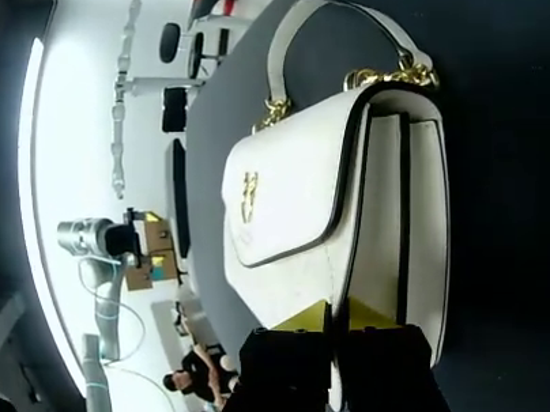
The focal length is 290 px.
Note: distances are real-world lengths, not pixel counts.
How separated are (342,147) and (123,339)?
147.86 inches

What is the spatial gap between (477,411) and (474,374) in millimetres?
27

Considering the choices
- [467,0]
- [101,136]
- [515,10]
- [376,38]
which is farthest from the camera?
[101,136]

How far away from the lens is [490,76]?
0.086 m

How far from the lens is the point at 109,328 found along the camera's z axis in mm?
845

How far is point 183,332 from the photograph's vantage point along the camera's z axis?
299.4 centimetres

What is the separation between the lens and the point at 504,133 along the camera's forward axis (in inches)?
3.38

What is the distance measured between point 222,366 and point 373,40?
2.868 m

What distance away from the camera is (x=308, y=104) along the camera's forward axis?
0.223m

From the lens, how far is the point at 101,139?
2698 mm

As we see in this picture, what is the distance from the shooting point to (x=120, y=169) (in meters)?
2.098

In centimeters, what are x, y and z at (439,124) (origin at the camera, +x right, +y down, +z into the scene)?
(6.8, -3.5, 10.3)

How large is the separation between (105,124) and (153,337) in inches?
98.74

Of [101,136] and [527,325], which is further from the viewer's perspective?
[101,136]

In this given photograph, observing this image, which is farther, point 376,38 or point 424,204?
point 376,38

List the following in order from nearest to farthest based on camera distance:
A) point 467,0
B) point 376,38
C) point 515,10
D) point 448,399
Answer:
point 515,10 < point 467,0 < point 448,399 < point 376,38

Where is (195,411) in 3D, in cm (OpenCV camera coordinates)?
(-140.0, 310.7, 348.6)

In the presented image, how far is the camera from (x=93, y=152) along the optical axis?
8.757ft

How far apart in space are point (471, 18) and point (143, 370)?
4172 mm

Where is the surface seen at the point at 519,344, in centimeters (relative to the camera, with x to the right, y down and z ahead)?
(10.1, 6.4, 8.0)

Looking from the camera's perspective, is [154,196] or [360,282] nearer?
[360,282]

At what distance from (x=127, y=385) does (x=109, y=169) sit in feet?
9.044

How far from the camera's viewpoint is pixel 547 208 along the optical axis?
0.071m
